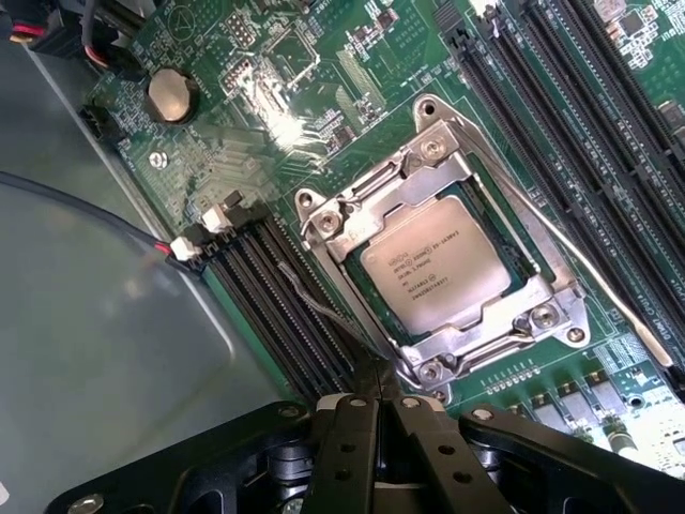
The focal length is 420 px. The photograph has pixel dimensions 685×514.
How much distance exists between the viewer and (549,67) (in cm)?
13.0

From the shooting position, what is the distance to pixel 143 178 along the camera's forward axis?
0.189 meters

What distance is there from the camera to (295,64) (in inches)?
6.15

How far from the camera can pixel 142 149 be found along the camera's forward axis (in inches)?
7.29

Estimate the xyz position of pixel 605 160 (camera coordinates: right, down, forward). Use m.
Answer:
(0.083, -0.032, 0.132)

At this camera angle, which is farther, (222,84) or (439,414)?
(222,84)

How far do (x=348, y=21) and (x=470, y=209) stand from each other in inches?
3.09

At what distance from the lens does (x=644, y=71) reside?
125 millimetres

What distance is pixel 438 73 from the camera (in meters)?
0.142

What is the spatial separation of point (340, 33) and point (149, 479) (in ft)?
0.476

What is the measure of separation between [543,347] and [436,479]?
0.096 meters

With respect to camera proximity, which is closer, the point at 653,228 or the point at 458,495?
the point at 458,495

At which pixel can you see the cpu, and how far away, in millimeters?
(435, 263), 150 millimeters

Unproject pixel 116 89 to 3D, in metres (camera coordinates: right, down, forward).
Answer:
(-0.099, -0.075, 0.182)

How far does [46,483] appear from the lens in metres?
0.107

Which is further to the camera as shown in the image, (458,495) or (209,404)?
(209,404)

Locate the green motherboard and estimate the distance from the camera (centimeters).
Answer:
(267, 97), 16.3 centimeters

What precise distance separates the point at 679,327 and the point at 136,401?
17.9 centimetres

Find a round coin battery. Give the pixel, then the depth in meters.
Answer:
(170,95), 0.169 meters

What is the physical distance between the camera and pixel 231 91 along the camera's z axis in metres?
0.166
